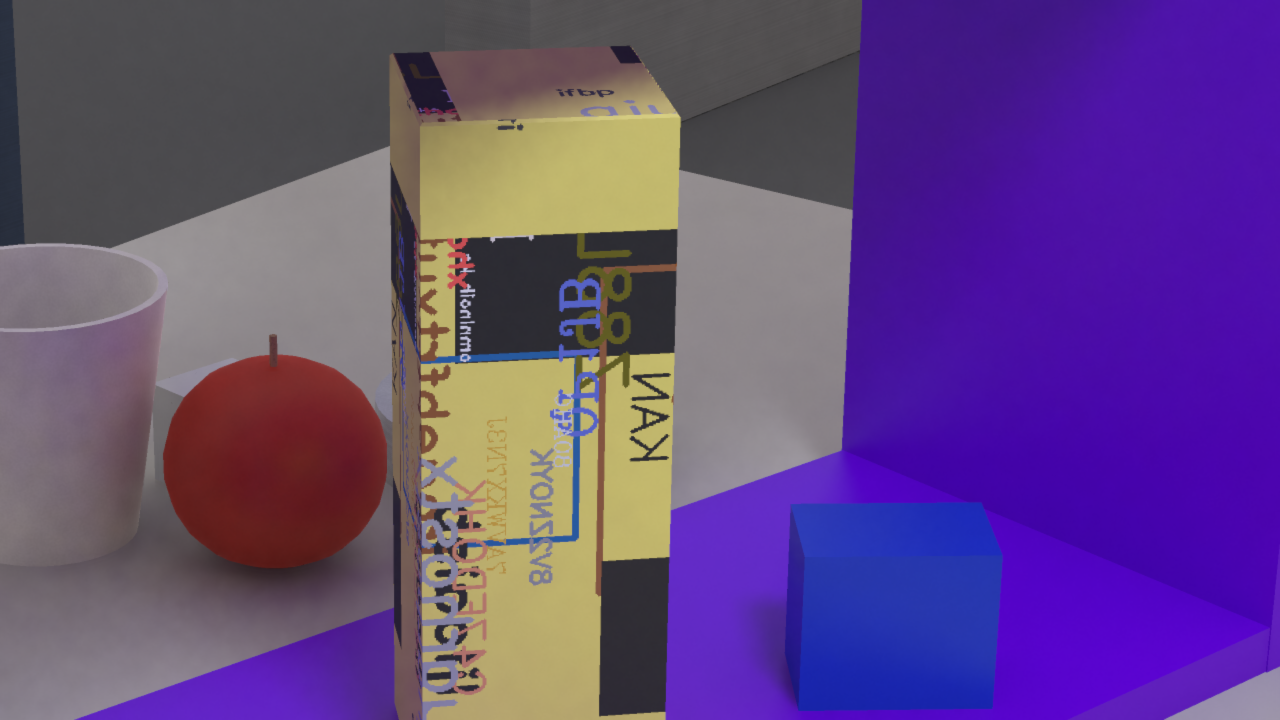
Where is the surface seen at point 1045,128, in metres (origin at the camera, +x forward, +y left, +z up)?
(1.000, -0.125, 0.071)

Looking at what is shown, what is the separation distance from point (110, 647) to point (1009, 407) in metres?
0.29

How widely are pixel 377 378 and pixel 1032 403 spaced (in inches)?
10.91

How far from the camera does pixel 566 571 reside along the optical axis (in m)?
0.84

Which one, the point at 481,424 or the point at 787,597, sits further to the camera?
the point at 787,597

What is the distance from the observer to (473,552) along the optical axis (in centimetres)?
83.5

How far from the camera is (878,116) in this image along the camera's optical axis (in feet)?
3.45

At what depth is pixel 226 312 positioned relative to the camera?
1259mm

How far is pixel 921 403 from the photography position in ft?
3.51

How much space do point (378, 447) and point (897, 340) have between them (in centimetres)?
17.7

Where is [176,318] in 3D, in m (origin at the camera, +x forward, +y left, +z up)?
(1.251, 0.179, 0.016)

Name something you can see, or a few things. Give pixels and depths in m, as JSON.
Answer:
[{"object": "box", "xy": [532, 382], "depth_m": 0.821}]

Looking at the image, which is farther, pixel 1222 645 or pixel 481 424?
pixel 1222 645

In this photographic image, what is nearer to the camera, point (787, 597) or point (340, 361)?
point (787, 597)

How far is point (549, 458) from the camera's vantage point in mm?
830

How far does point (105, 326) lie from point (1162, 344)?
0.33 m

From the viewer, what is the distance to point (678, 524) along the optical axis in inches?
41.00

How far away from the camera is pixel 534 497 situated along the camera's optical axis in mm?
833
